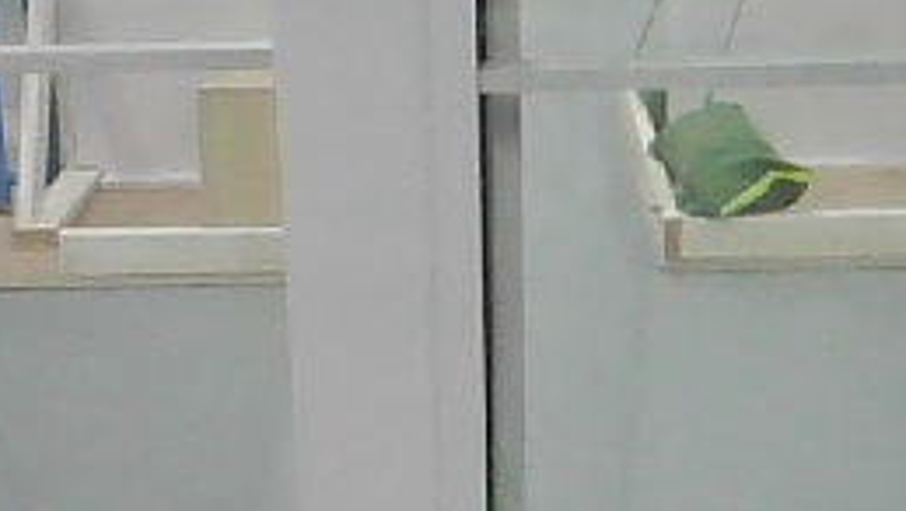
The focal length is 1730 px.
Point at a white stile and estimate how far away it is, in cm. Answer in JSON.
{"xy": [362, 43], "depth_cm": 64.7}
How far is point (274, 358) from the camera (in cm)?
70.4
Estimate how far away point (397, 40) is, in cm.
64.5
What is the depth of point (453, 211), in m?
0.66
